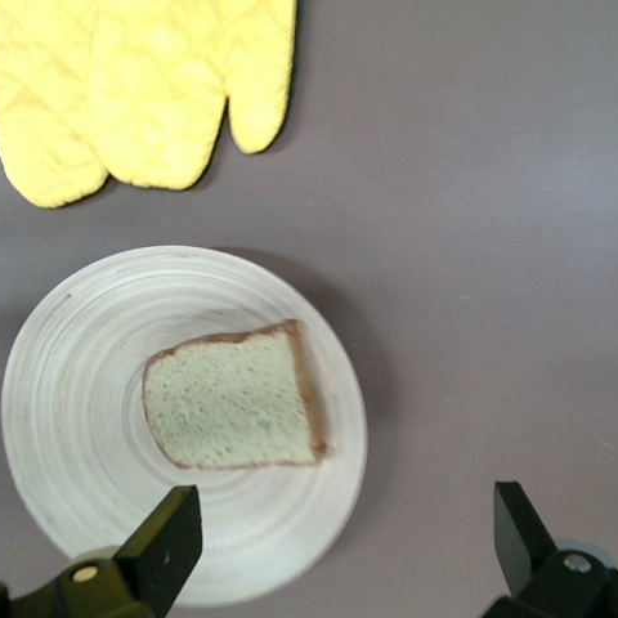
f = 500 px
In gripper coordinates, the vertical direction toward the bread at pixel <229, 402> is down.
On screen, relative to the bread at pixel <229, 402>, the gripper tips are lower.
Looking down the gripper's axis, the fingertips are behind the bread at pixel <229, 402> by 23.0cm.
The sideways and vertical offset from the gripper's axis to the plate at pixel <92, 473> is 23.6cm to the left and 11.0cm down.
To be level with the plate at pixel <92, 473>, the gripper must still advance 25.4cm.
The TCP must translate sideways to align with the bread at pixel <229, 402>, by 10.7cm to the left.
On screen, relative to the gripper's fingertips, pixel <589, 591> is lower.
